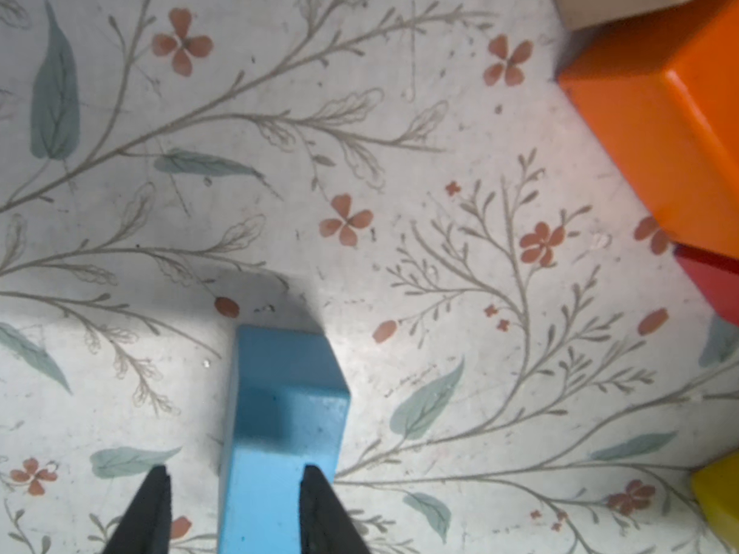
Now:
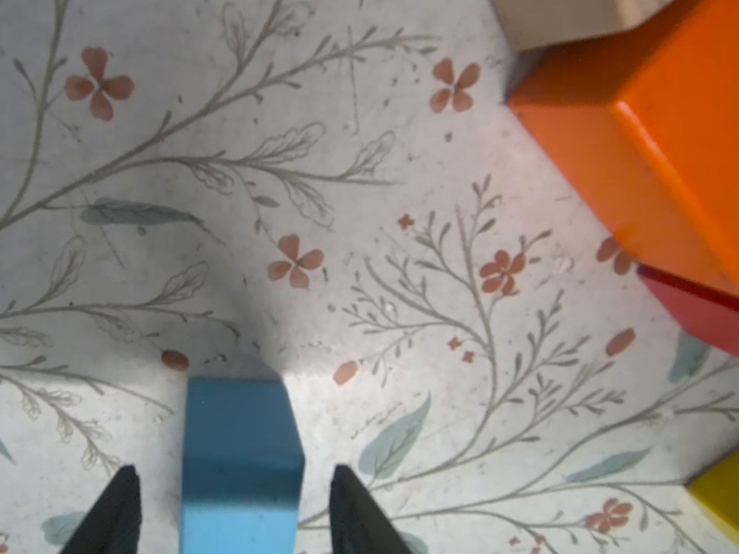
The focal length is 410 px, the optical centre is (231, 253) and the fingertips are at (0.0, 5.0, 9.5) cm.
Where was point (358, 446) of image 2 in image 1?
[391, 405]
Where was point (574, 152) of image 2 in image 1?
[618, 127]
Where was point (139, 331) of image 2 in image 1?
[197, 277]
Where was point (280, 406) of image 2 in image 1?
[321, 359]
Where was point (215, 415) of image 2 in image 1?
[260, 363]
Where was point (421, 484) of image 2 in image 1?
[449, 448]
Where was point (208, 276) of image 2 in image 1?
[264, 228]
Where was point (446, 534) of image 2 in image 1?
[469, 501]
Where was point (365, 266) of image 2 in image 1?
[411, 229]
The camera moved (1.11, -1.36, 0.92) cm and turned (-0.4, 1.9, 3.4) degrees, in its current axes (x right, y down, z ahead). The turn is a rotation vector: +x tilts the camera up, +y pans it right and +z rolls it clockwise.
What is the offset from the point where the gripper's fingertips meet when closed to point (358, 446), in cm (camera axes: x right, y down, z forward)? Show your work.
In image 1: (391, 405)
Lens distortion: small
Corrected for the turn = (391, 405) rotated by (0.4, -1.9, -3.4) degrees = (384, 391)
Shift in y = 391 − 446 = -55 px
Pixels from centre = 391 − 253 = 138 px
Depth = (focal length × move down − pixels from centre × move ahead) / shift = (410 × (-1.36) − 138 × 0.92) / (-55) = (-557.6 − 126.96) / (-55) = -684.56 / (-55) = 12.4 cm
Right of the camera ≈ 3.9 cm
Down from the camera ≈ 5.5 cm
From the fingertips = (right, down, depth) − fingertips = (3.9, 5.5, 12.4) − (0.0, 5.0, 9.5) = (3.9, 0.5, 2.9) cm
Between the fingers? no
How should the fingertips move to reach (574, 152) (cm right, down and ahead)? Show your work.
In image 1: (618, 127)
Lens distortion: small
Corrected for the turn = (618, 127) rotated by (0.4, -1.9, -3.4) degrees = (586, 106)
Shift in y = 106 − 152 = -46 px
Pixels from centre = 106 − 253 = -147 px
Depth = (focal length × move down − pixels from centre × move ahead) / shift = (410 × (-1.36) − (-147) × 0.92) / (-46) = (-557.6 − (-135.24)) / (-46) = -422.36 / (-46) = 9.2 cm
Right of the camera ≈ 7.7 cm
Down from the camera ≈ -2.1 cm
From the fingertips = (right, down, depth) − fingertips = (7.7, -2.1, 9.2) − (0.0, 5.0, 9.5) = (7.7, -7.1, -0.3) cm
Between the fingers? no
